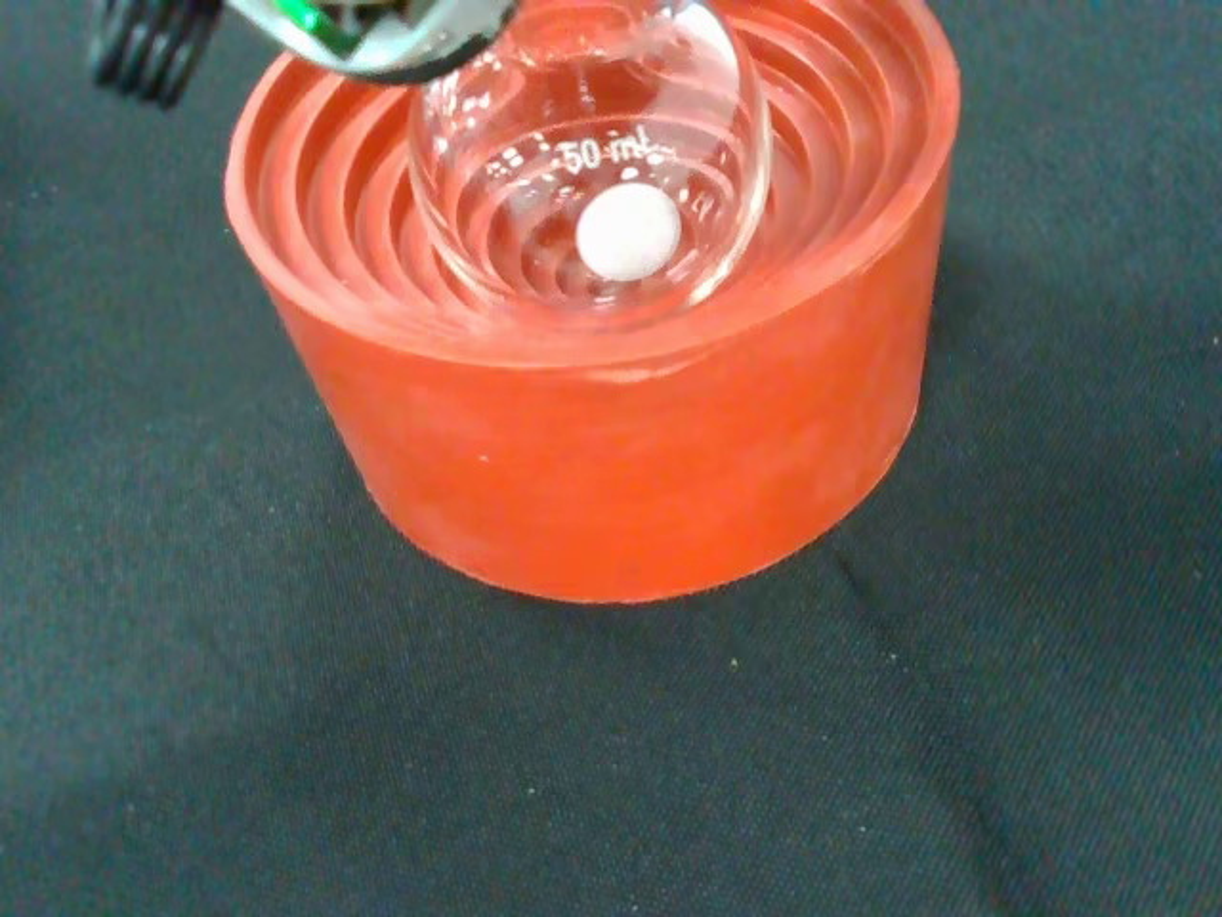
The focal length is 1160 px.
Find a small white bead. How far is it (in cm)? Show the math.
Pixel: (627, 228)
Edge pixels: (577, 233), (680, 233)
Size in the image = 680 - 577 = 103 px
True size: about 1.3 cm
Depth = focal length * true size / size in the image = 1160 * 1.3 / 103 = 14.6 cm
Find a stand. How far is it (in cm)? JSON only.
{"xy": [611, 461], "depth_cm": 13.9}
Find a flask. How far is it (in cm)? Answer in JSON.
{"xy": [594, 165], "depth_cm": 14.3}
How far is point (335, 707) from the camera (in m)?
0.159
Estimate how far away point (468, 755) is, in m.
0.152
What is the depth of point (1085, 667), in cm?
15.0
